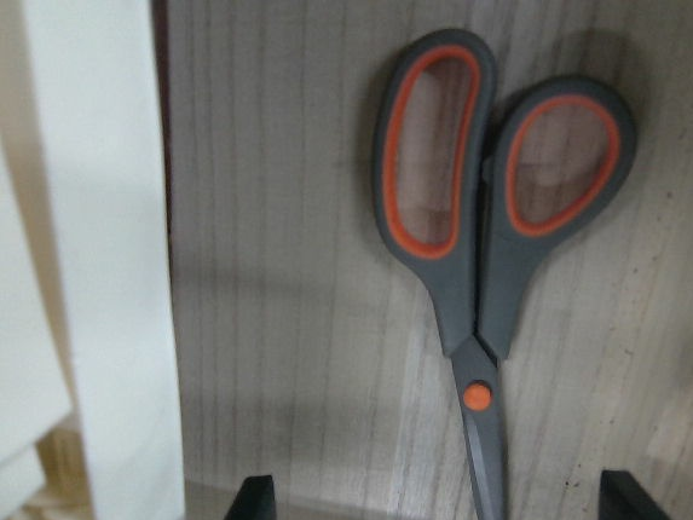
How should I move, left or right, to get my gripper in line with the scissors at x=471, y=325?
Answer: right
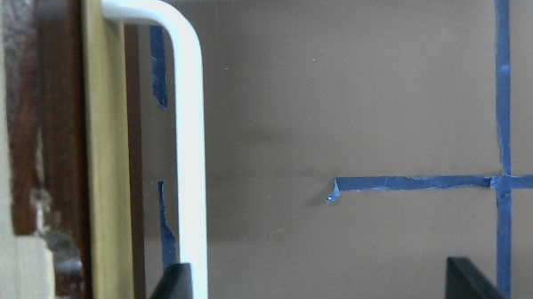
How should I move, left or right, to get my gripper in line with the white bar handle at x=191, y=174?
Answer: left
